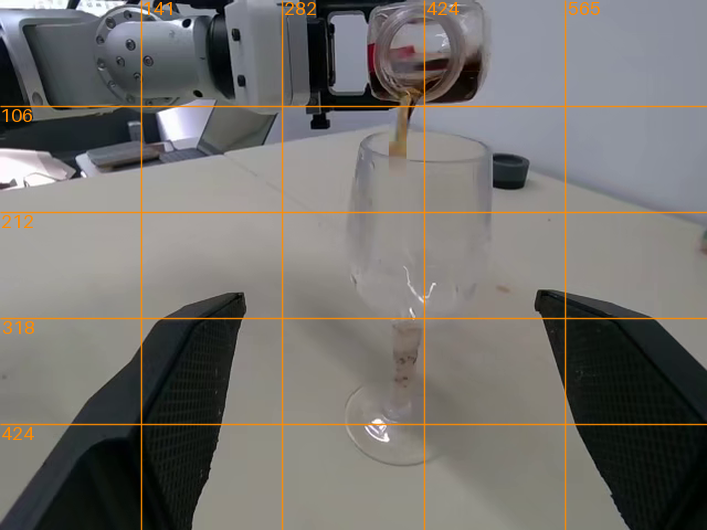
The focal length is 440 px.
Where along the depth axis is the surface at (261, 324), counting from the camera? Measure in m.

0.346 m

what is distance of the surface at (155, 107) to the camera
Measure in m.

0.272 m

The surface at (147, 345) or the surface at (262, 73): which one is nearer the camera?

the surface at (147, 345)

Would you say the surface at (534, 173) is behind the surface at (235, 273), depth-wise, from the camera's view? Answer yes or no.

yes

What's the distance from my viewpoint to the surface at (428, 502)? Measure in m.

0.222 m

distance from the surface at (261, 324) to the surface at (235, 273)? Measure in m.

0.085 m

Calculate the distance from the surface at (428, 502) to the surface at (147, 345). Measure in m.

0.200 m

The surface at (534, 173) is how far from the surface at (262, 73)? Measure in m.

0.552 m

